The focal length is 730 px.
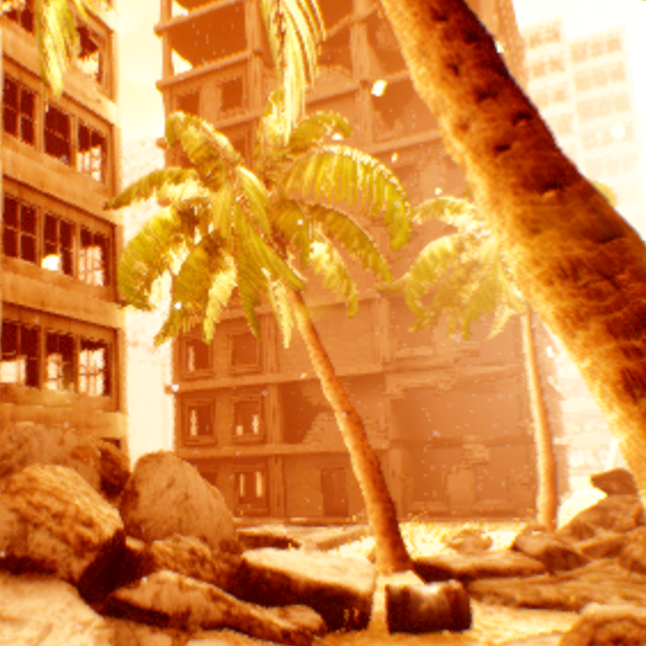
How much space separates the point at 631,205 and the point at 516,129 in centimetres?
7779

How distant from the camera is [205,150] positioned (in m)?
17.2

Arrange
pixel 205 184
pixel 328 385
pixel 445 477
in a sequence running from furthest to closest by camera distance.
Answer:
pixel 445 477, pixel 205 184, pixel 328 385

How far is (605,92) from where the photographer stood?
252 feet

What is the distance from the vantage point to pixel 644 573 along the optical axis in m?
10.3

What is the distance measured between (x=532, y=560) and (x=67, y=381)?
13.8 meters

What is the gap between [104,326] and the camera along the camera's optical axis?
19.1 m

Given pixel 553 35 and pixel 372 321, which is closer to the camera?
pixel 372 321

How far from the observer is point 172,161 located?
1420 inches

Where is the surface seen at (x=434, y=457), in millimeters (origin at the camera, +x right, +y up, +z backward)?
(5129, -6705, -37538)

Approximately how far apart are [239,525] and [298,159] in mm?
12128

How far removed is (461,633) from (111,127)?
56.4 ft

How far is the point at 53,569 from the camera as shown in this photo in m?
7.19

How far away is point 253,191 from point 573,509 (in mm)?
26211

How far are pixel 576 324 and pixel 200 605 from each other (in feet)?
20.6

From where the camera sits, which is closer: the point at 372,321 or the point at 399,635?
the point at 399,635

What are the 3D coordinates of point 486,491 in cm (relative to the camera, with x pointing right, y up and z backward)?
(783, -856, -3859)

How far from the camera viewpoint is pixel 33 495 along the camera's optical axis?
7579 mm

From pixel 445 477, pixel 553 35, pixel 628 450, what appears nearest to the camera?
pixel 628 450

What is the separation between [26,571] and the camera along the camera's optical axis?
7.16 meters

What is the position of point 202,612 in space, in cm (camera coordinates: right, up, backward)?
(-124, -291, -715)

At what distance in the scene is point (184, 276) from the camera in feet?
55.1

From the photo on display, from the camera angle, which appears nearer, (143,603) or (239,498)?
(143,603)
